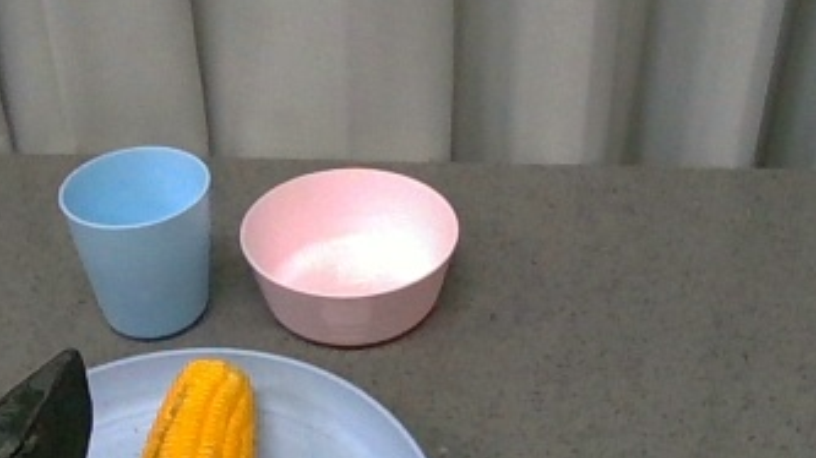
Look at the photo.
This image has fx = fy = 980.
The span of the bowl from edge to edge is 113 millimeters.
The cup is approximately 67 millimeters in width.
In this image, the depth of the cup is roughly 528 millimeters.
